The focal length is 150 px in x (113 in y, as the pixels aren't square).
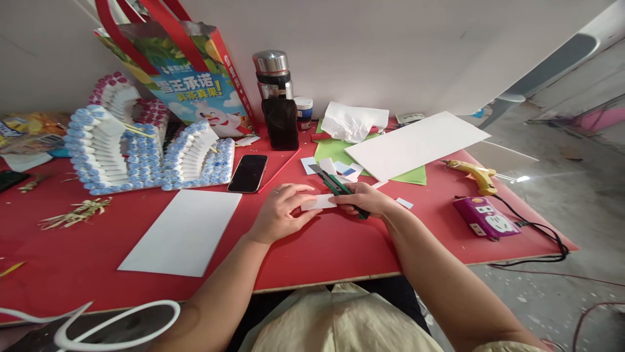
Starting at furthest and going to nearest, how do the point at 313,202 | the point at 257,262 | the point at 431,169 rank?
the point at 431,169 > the point at 313,202 > the point at 257,262

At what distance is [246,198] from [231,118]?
27.6 cm

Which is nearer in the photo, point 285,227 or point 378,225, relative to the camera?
point 285,227

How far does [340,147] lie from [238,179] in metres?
0.475

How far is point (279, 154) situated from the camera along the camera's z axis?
1.418 feet

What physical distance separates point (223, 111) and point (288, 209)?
0.355 meters

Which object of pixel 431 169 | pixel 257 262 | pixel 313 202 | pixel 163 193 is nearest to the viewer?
pixel 257 262

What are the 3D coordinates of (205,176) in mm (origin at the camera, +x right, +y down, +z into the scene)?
(-251, 1, 359)

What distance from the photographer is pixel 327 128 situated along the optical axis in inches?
17.32

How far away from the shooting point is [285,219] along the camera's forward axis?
0.245 meters

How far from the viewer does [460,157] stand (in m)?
0.442

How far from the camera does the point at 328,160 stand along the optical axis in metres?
0.410

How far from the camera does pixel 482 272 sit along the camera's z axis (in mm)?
884

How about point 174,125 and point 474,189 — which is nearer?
point 474,189

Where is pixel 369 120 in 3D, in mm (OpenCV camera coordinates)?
(179, -227, 465)

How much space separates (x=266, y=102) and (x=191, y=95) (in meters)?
0.157

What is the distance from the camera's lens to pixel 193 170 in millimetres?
364

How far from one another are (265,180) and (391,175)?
315 millimetres

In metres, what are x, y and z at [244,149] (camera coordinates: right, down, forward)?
(-0.197, -0.105, 0.445)

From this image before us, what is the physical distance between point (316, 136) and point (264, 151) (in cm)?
16.8

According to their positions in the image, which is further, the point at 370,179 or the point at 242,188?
the point at 242,188

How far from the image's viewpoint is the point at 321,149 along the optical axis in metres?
0.451

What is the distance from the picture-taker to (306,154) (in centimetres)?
43.8
